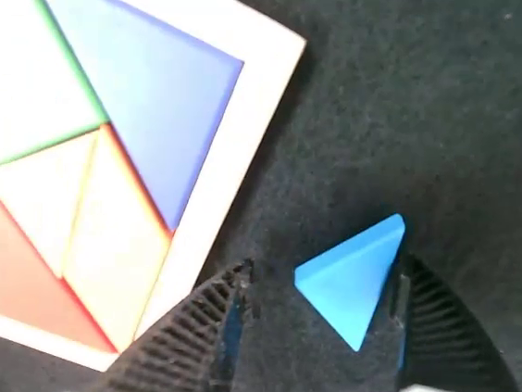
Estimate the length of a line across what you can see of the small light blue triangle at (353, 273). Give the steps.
Real size ~ 2.1 cm
Edge pixels: (313, 258), (382, 285)
Size in pixels = sqrt((382 - 313)**2 + (285 - 258)**2) = 74 px
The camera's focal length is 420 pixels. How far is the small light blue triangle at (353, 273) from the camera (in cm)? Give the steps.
Depth = focal length * real size / size in pixels = 420 * 2.1 / 74 = 11.9 cm
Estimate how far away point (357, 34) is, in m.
0.097
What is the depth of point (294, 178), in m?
0.114
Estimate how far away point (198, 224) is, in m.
0.117
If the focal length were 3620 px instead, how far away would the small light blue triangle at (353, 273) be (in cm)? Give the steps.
Depth = focal length * real size / size in pixels = 3620 * 2.1 / 74 = 102.7 cm
